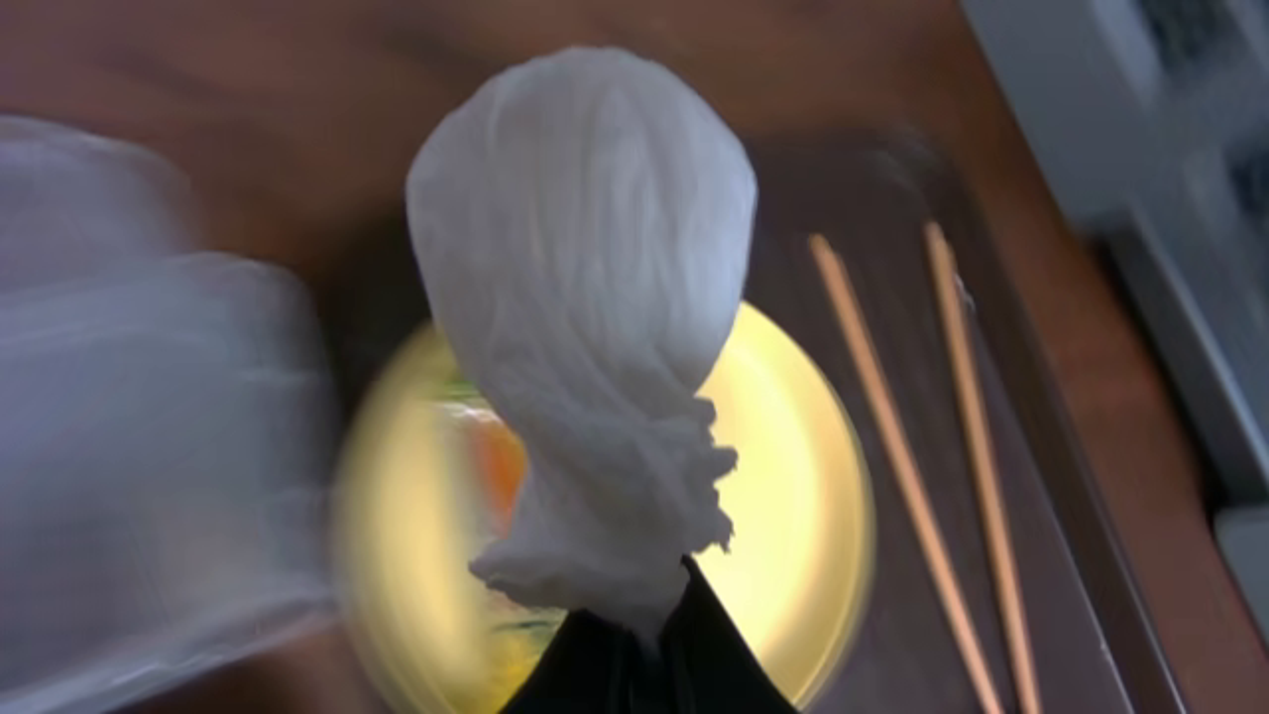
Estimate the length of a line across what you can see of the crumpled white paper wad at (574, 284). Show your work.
True size ≈ 8.7 cm
Edge pixels: (549, 606), (593, 48)
Apparent size = √((593 - 549)² + (606 - 48)²) = 560 px
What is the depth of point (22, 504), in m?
0.209
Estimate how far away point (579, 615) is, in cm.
7.1
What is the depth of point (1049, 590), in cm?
27.6
